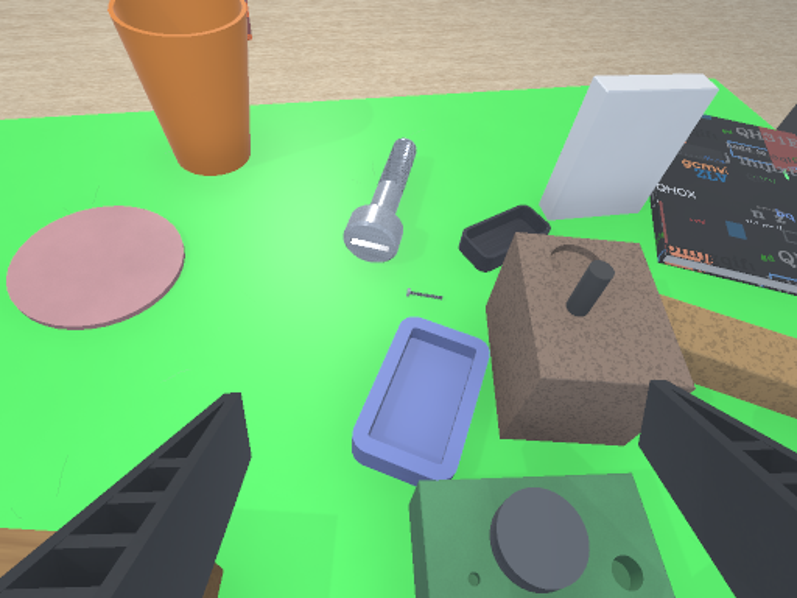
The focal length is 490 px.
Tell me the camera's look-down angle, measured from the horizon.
Approx. 52 degrees.
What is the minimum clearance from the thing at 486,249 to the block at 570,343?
Approx. 3 cm.
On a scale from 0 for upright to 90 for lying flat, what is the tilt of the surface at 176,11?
Approx. 7 degrees.
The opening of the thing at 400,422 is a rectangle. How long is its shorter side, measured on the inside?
Approx. 4 cm.
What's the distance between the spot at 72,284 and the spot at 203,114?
Approx. 14 cm.
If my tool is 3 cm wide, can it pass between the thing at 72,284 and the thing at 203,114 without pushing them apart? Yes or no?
Yes.
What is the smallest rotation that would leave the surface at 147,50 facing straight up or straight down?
Approx. 83 degrees.
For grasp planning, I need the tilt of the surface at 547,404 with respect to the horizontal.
Approx. 90 degrees.
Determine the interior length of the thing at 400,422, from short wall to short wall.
Approx. 7 cm.
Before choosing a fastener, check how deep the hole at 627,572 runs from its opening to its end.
Approx. 1 cm.
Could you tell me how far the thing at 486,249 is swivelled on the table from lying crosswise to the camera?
Approx. 34 degrees.
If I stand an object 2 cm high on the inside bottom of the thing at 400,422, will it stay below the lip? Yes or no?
No.
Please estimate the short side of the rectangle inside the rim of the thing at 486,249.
Approx. 3 cm.
